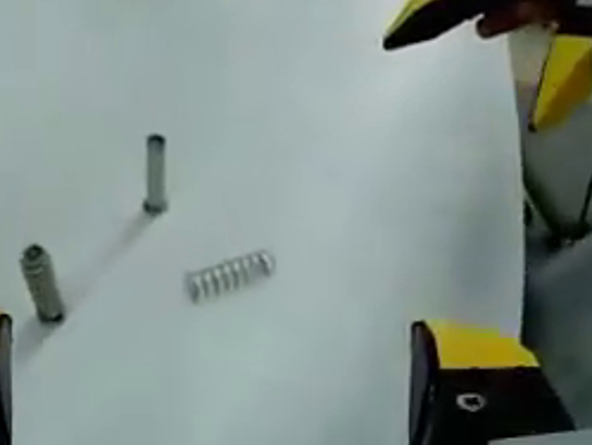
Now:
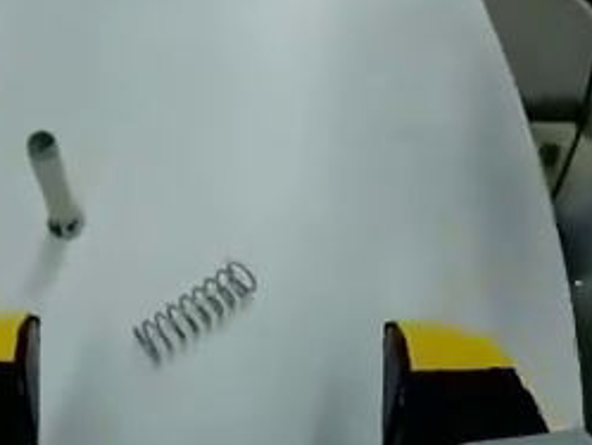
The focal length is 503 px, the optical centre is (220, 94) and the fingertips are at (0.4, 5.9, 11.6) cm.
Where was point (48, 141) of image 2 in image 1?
[161, 142]
